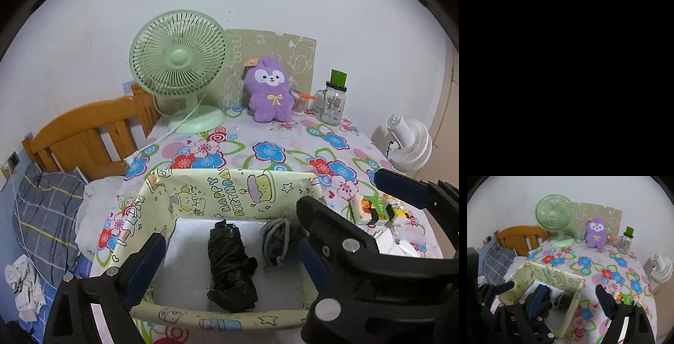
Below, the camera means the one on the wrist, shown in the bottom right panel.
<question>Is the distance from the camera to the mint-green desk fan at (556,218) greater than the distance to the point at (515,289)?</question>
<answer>Yes.</answer>
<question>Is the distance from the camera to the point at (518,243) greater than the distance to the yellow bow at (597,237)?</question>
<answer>Yes.</answer>
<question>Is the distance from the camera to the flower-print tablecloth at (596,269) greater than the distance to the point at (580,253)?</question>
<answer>No.</answer>
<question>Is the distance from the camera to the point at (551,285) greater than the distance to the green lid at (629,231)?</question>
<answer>No.</answer>
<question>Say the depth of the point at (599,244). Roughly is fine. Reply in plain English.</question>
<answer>The camera sees the point at (599,244) at a depth of 47 centimetres.</answer>
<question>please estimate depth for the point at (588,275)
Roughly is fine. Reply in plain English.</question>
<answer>The distance from the camera to the point at (588,275) is 32 centimetres.</answer>
